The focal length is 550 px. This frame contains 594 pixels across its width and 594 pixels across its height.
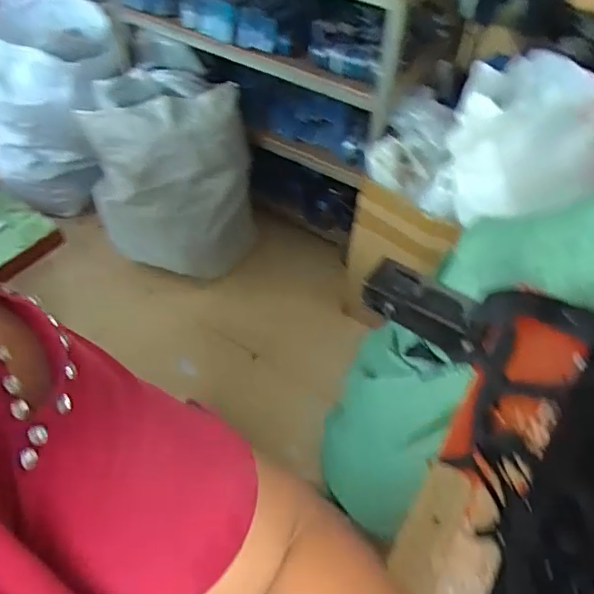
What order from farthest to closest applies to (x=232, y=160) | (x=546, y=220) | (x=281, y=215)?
1. (x=281, y=215)
2. (x=232, y=160)
3. (x=546, y=220)

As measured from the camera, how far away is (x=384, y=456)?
3.703 ft

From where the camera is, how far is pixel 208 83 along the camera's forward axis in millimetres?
1701

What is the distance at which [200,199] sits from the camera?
5.815 feet

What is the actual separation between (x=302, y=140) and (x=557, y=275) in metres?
1.152

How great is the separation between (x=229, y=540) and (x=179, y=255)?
67.07 inches

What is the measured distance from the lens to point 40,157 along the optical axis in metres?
1.747

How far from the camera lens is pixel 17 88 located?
1.582m

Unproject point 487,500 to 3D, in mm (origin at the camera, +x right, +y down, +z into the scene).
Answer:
(184, 197, 527)

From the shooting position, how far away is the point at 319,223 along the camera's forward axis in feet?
6.480

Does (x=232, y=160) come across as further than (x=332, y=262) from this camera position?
No

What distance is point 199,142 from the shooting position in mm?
1651

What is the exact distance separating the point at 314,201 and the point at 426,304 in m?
1.224

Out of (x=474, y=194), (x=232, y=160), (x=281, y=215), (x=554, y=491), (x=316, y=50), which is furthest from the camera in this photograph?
(x=281, y=215)

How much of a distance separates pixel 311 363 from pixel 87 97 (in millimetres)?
1031

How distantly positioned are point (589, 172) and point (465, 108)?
327mm

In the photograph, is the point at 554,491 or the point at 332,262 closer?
the point at 554,491

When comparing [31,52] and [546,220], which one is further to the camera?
[31,52]

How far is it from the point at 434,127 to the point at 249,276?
745mm

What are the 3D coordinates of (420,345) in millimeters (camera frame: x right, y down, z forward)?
(259, 102, 1142)

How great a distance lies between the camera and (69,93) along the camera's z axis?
154.5cm

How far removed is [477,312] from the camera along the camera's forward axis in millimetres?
709

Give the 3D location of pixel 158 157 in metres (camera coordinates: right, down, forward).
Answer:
(-0.421, -0.423, 1.658)
